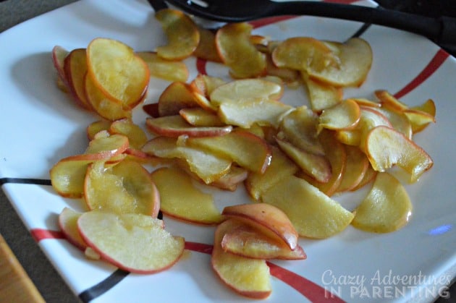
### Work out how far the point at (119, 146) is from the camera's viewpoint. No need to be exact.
The range from the camera to the point at (119, 146) is 49 cm.

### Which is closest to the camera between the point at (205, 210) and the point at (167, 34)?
The nearer to the camera, of the point at (205, 210) and the point at (167, 34), is the point at (205, 210).

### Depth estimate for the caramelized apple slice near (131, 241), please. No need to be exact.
Along the camera's viewing axis, the caramelized apple slice near (131, 241) is 45 cm out.

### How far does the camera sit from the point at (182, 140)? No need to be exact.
The camera sees the point at (182, 140) at a depth of 51 cm.

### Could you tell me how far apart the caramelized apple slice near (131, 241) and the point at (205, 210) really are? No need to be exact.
A straight line from the caramelized apple slice near (131, 241) to the point at (205, 210) would be 6 cm long.

